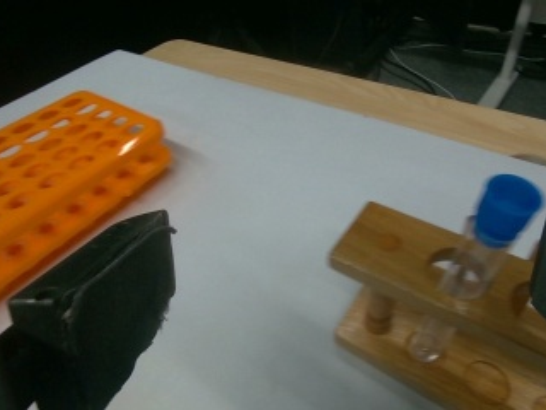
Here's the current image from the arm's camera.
Taking the blue cap at (511, 200) as the fixed target, in which direction, right or left, must the orange rack at (46, 175) travel within the frame?
A. left
B. right
B
depth check: moving the orange rack at (46, 175) to the blue cap at (511, 200), does it go closer to the camera or farther from it?
A. closer
B. farther
A
In terms of width, is the blue cap at (511, 200) larger than 0.028 meters?
A. No
B. Yes
A
